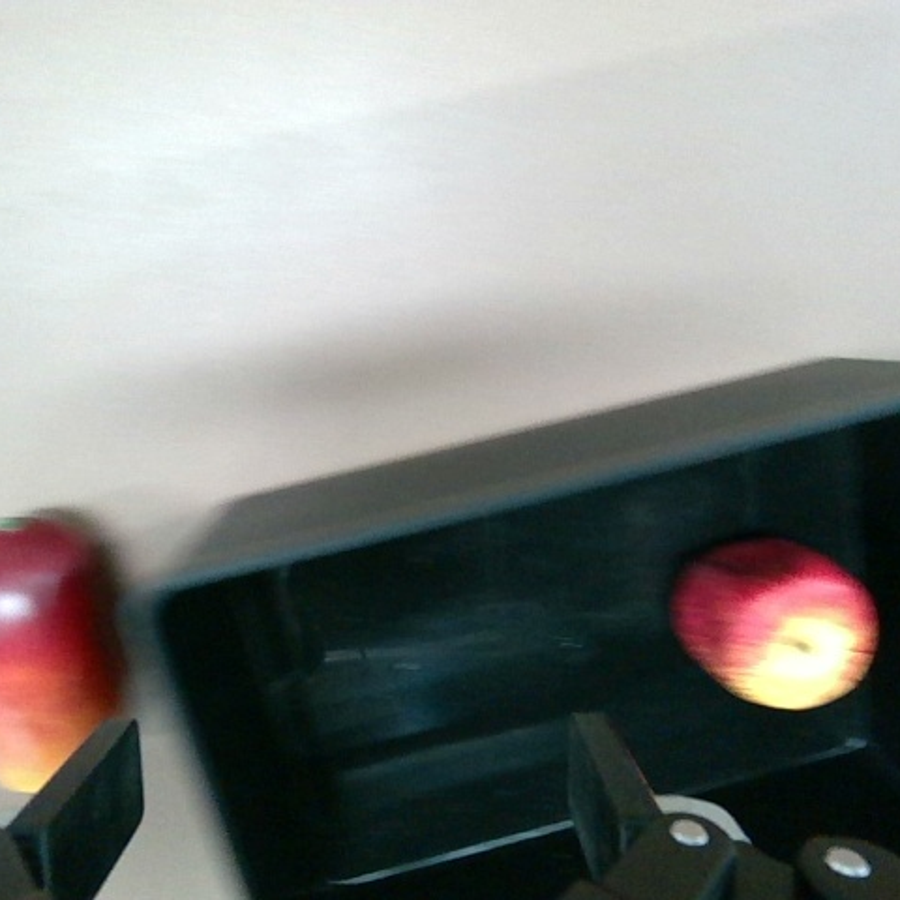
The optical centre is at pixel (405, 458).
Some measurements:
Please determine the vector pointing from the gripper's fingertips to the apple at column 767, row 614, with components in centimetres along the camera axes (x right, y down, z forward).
(15.8, 0.1, 13.0)
